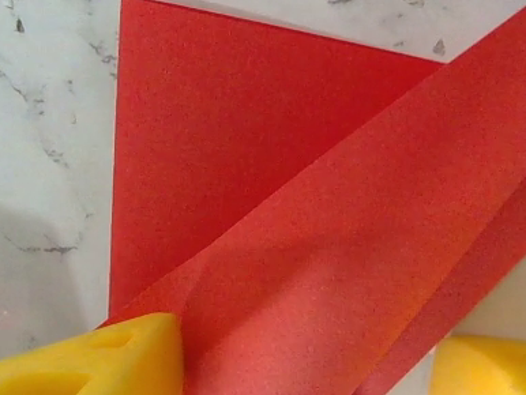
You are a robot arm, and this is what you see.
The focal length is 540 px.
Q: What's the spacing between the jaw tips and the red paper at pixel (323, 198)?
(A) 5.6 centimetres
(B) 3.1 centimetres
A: B
